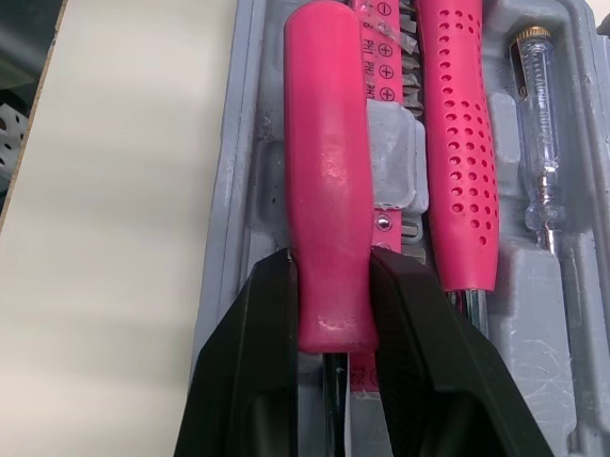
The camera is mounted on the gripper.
[request] How far apart are the surface at x=221, y=71 and the surface at x=64, y=118 in real space, point to point? (in mm) Reply in plain English.
[reply] Straight-line distance, the surface at x=221, y=71 to the surface at x=64, y=118: 49mm.
[request] How far apart are the surface at x=130, y=364 and the surface at x=539, y=339 in real space, point to point? (in mm) Reply in plain English.
[reply] Straight-line distance, the surface at x=130, y=364 to the surface at x=539, y=339: 108mm.
[request] How far apart are the surface at x=238, y=352 and the surface at x=334, y=424 in real space, point to point? (in mm) Reply in plain English.
[reply] Straight-line distance, the surface at x=238, y=352 to the surface at x=334, y=424: 36mm.
[request] What distance separates the surface at x=334, y=424 from the camera? (in mm) Reply in plain English.
[reply] The distance from the camera to the surface at x=334, y=424 is 87mm.
